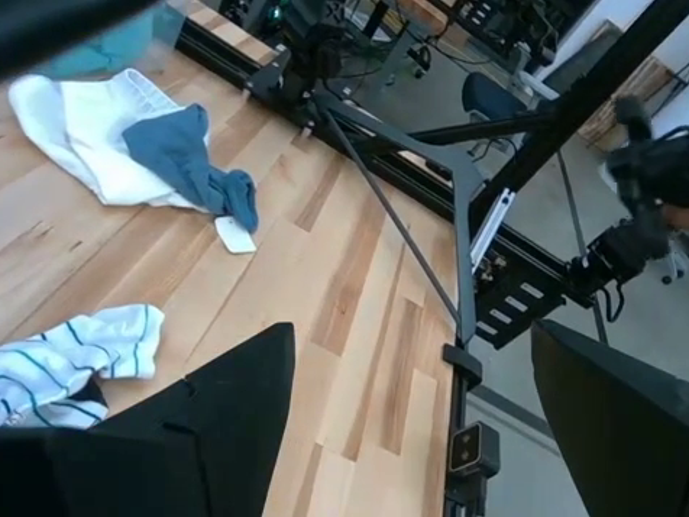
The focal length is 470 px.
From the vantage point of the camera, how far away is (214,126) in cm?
65.8

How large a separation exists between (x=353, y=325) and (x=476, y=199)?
335mm

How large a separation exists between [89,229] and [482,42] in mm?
2034

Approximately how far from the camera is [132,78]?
527 millimetres

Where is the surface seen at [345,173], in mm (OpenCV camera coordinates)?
(2, -136, 751)

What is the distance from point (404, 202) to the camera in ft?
2.562

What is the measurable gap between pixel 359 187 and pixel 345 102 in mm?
151

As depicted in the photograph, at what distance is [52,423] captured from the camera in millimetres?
332

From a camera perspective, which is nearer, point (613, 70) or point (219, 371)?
point (219, 371)

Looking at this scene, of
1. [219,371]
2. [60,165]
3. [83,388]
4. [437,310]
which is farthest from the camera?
[437,310]

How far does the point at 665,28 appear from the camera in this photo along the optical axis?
54.2cm

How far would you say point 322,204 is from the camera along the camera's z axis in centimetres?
66.6

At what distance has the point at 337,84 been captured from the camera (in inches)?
30.36

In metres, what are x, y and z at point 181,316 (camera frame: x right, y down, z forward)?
(-0.151, 0.054, 0.446)

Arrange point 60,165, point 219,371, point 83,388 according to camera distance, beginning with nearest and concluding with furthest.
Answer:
point 219,371
point 83,388
point 60,165

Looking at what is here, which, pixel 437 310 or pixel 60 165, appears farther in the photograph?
pixel 437 310

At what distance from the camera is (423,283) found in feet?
2.177

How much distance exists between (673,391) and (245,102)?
74.6 centimetres

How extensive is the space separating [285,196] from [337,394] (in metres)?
0.284

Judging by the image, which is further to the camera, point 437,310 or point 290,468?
point 437,310

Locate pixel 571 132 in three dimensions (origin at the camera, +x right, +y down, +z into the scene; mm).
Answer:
(324, -181, 650)

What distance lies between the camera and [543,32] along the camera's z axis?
6.048ft

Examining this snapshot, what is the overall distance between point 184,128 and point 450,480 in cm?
45.6
